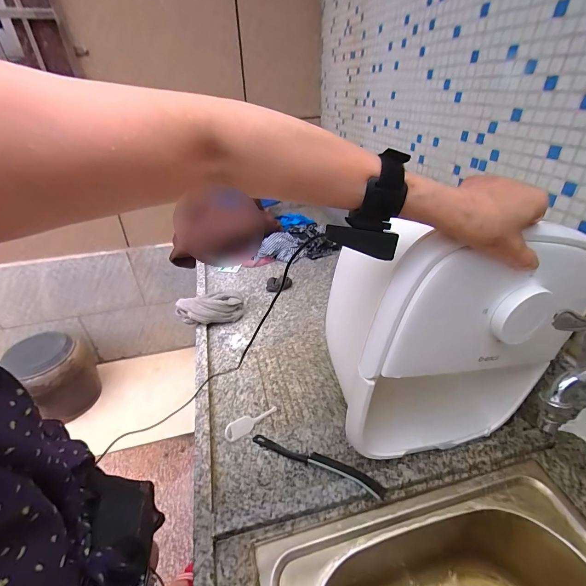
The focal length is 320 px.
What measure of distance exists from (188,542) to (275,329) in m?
0.851

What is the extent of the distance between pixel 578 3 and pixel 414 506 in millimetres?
709

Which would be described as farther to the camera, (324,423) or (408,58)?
(408,58)

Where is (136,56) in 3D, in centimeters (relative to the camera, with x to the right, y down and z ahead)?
(-65.8, -99.7, 135.0)

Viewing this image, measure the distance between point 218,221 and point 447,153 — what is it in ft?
2.437

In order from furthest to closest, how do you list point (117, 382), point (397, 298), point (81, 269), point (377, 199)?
point (117, 382), point (81, 269), point (397, 298), point (377, 199)

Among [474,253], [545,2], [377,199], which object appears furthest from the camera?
[545,2]

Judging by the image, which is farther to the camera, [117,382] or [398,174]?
[117,382]

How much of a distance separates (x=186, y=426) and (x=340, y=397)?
1071mm

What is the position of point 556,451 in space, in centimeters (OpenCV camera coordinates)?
(43.7, 26.3, 52.3)

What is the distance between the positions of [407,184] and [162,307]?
1.649 metres

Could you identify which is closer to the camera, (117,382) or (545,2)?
(545,2)

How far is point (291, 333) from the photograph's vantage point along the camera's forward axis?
2.635 ft

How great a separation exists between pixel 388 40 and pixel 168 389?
1.634 meters

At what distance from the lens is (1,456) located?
18.9cm

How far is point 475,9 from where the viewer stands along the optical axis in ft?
1.779

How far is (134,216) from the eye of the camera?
5.112 ft

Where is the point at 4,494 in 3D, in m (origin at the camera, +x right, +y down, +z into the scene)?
(-0.167, 0.117, 0.190)

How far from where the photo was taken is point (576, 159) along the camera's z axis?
431 mm

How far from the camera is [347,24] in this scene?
1.040 m

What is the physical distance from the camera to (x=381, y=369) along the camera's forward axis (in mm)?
383

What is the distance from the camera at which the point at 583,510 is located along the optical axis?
45.7 cm

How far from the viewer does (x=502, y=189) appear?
11.54 inches
